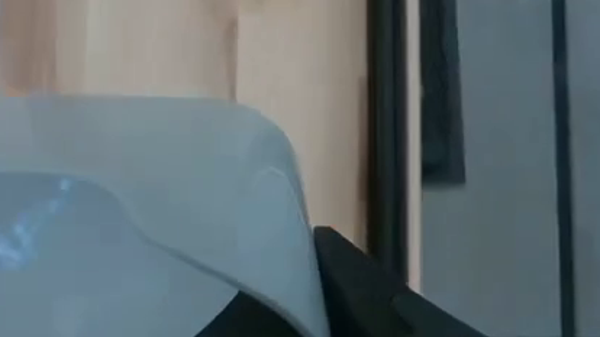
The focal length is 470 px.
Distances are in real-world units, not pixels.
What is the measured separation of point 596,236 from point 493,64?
2.435 feet

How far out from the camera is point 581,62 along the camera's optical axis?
71.98 inches

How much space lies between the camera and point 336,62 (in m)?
0.321

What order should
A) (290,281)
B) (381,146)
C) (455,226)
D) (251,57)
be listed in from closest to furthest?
1. (290,281)
2. (251,57)
3. (381,146)
4. (455,226)

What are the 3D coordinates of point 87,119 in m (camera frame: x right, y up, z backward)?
(-0.115, 0.027, -0.246)

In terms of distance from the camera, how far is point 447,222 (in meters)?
1.487

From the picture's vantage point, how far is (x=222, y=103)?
28.2 cm

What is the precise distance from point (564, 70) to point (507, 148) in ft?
1.394

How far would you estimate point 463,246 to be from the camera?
150.9cm

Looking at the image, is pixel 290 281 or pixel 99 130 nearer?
pixel 290 281

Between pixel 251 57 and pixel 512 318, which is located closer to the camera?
pixel 251 57

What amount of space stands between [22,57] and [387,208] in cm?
23.4

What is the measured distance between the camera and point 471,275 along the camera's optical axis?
1.516 m

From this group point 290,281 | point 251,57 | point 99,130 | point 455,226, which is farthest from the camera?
point 455,226

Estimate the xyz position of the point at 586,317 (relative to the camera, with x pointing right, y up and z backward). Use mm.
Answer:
(994, -520, -1722)

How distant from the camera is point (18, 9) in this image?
0.767 feet

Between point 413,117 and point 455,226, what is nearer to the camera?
point 413,117

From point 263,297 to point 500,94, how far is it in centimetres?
171.9

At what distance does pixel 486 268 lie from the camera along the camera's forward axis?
154.5 cm

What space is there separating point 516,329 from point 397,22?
60.46 inches

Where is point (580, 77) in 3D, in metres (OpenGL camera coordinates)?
(1.033, 0.339, -1.816)

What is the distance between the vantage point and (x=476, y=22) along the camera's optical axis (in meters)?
1.610

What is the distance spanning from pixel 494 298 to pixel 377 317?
165.1 cm
